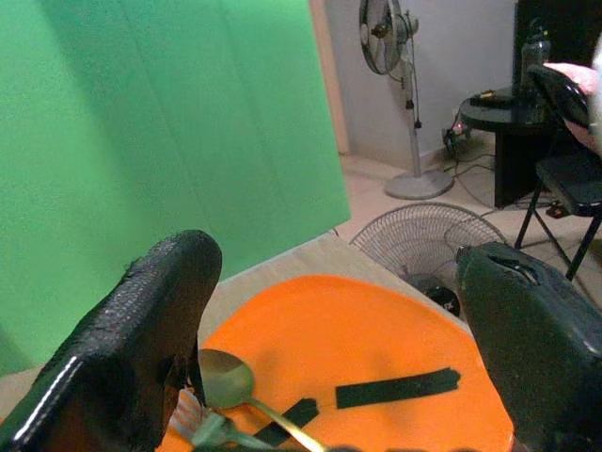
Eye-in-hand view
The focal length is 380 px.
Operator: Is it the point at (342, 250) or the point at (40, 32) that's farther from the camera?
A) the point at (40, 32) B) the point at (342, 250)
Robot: B
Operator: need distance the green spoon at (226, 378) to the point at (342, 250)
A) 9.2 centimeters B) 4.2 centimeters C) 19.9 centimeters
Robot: C
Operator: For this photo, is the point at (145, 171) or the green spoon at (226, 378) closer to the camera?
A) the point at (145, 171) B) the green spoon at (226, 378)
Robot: B
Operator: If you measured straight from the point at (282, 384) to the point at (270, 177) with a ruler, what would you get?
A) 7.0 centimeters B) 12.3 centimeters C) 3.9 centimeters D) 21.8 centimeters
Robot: D
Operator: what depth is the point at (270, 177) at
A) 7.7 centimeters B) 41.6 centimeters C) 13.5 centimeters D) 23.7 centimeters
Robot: B
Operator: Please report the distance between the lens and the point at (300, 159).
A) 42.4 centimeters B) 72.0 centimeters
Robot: A
